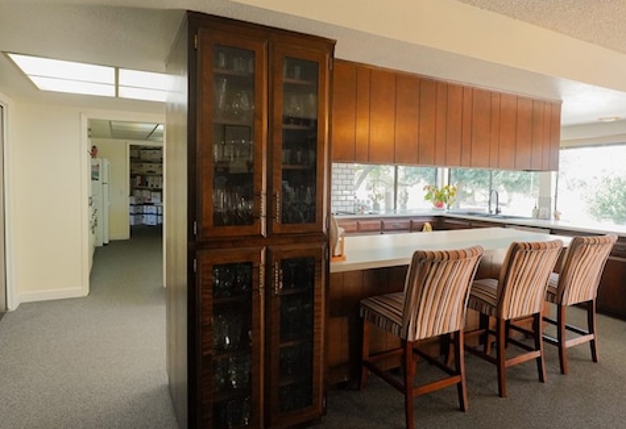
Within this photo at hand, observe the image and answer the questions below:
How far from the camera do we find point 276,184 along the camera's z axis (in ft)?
6.60

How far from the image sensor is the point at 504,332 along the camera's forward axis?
2.58 m

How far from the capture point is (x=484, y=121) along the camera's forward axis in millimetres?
3425

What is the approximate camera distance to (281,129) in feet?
6.56

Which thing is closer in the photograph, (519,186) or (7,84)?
(7,84)

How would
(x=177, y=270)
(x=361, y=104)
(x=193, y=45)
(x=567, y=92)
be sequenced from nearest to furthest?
(x=193, y=45) < (x=177, y=270) < (x=361, y=104) < (x=567, y=92)

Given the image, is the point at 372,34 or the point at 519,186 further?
the point at 519,186

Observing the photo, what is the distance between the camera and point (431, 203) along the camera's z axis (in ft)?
22.2

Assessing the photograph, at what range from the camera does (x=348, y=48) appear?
2337 mm

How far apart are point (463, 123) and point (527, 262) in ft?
4.51

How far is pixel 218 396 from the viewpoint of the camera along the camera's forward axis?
2.03 meters

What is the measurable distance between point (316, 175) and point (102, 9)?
1.31 meters

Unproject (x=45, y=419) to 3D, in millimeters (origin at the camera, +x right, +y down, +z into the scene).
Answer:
(-1534, 1171, 2295)

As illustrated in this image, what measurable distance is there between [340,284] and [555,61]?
2253mm

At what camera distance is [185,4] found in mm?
1738

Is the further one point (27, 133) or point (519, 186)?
point (519, 186)

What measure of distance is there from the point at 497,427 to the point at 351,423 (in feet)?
2.72

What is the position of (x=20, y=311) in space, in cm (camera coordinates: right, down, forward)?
(-297, 98, 403)

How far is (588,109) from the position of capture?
404 centimetres

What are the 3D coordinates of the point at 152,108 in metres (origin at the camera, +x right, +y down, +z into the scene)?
(-1.84, -1.22, 4.43)

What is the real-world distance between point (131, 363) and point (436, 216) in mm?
4593

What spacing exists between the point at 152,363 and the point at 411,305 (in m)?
2.04

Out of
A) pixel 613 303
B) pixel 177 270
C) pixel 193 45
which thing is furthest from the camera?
pixel 613 303
